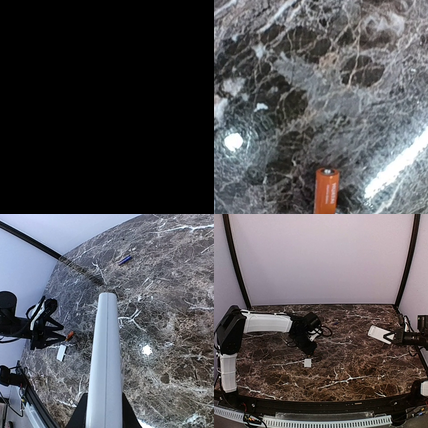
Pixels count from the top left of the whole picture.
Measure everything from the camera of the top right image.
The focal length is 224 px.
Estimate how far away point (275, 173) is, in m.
0.105
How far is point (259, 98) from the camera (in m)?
0.099
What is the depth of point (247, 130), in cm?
10.2
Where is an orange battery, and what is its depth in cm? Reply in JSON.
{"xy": [326, 207], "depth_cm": 9.9}
